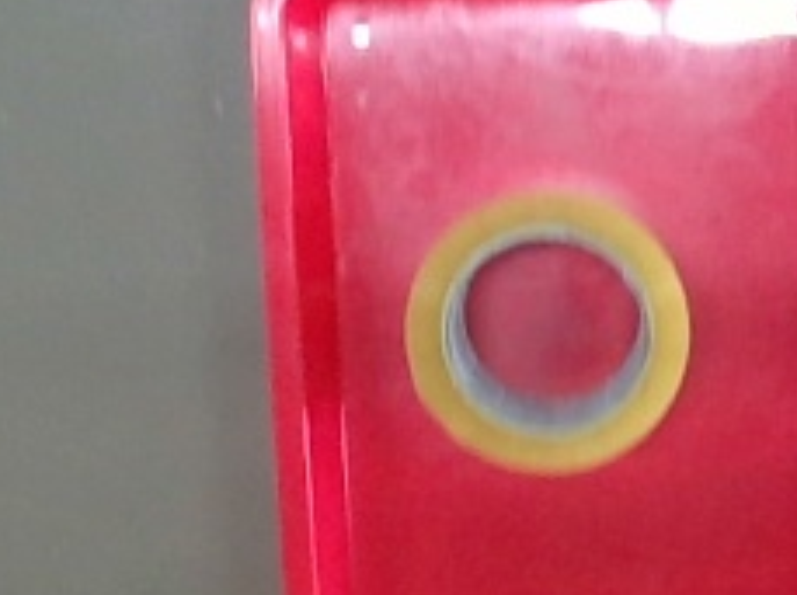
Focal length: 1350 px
Input: When carrying the plain red tray at 704,78 past obstacles, does the arm need less clearance than with the yellow tape?
(1) no (2) yes
Output: (1) no
Input: Set down on a tray, which would leave less free space on it, the yellow tape or the plain red tray at 704,78?
(1) the yellow tape (2) the plain red tray
Output: (2) the plain red tray
